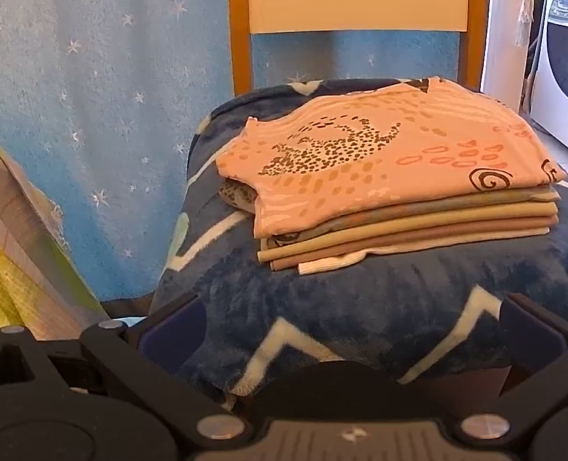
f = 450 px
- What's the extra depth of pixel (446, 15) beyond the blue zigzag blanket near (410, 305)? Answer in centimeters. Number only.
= 25.1
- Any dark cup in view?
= no
